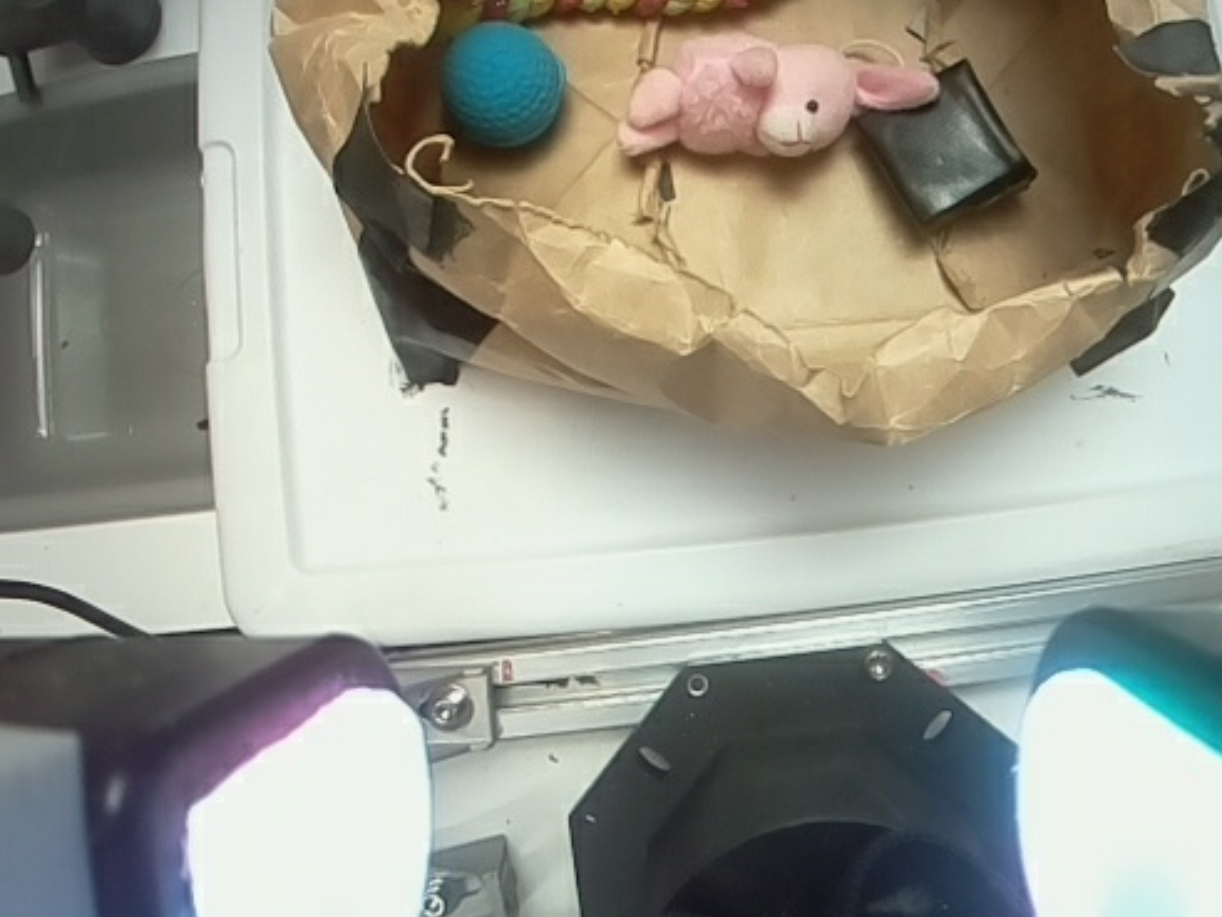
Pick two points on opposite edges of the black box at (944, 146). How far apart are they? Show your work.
True size ≈ 3.9 cm
Opposite edges: (923, 108), (979, 208)
Size in pixels = √((979 − 923)² + (208 − 108)²) = 115 px
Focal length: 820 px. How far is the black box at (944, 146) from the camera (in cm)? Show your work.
Distance = focal length × true size / size in pixels = 820 × 3.9 / 115 = 27.8 cm
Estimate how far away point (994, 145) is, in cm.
26.9
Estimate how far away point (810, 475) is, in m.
0.298
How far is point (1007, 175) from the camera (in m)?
0.269
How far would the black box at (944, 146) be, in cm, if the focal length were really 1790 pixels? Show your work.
Distance = focal length × true size / size in pixels = 1790 × 3.9 / 115 = 60.7 cm
